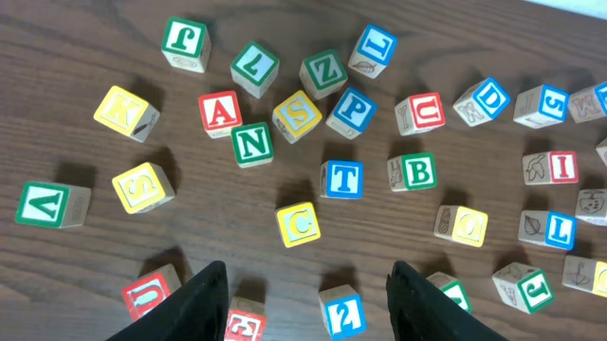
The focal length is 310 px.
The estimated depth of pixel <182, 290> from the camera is 75 mm.
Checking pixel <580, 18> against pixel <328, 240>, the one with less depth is pixel <328, 240>.
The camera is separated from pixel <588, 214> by 304 mm.
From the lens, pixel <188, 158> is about 265 mm away.
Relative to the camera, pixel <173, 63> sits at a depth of 263 mm.
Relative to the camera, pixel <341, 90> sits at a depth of 291 mm.
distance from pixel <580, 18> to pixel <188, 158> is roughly 447 mm
